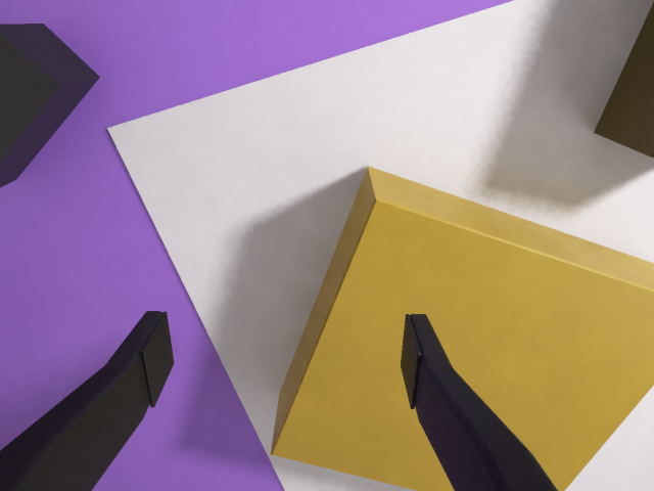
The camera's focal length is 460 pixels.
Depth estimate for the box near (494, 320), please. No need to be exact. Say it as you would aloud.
One hundred ninety-three millimetres
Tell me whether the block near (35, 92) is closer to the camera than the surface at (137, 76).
Yes
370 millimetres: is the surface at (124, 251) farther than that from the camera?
No
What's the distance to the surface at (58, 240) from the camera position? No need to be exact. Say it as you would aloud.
Two hundred twenty-nine millimetres
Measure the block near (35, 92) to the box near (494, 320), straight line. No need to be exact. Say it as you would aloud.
One hundred ninety-seven millimetres
